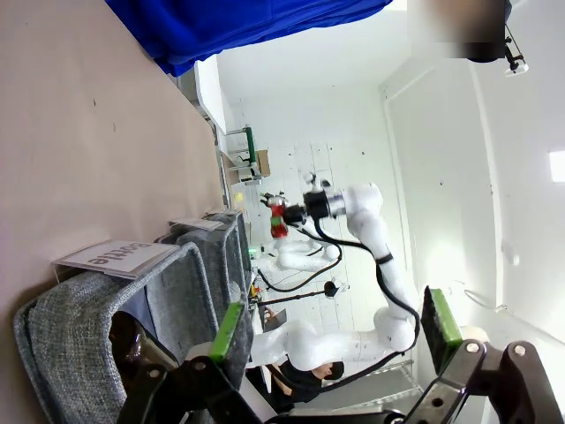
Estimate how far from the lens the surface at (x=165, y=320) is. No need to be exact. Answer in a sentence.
Seen from the camera, the surface at (x=165, y=320) lies at a depth of 42 centimeters.
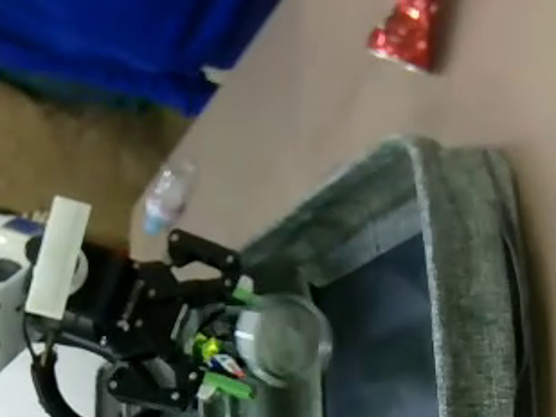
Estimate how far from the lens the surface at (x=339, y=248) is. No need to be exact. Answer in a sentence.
Seen from the camera, the surface at (x=339, y=248) lies at a depth of 56 centimeters.
